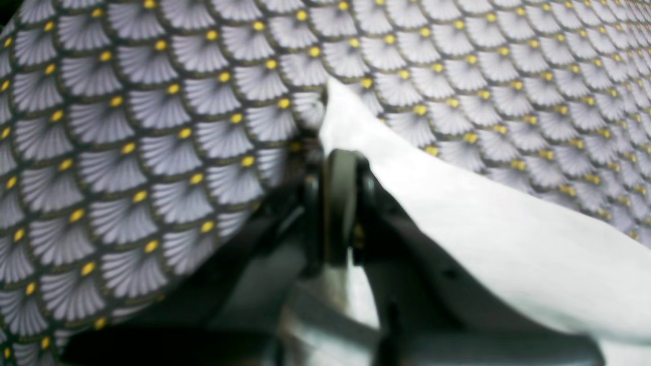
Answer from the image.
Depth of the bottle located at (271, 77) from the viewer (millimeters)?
Bottle not visible.
Where in the image do you see a patterned tablecloth, and how far from the camera (in millimeters)?
(127, 152), 150 millimeters
Please report the distance between the lens and the surface at (525, 44). Use millimeters.
About 212 millimeters.
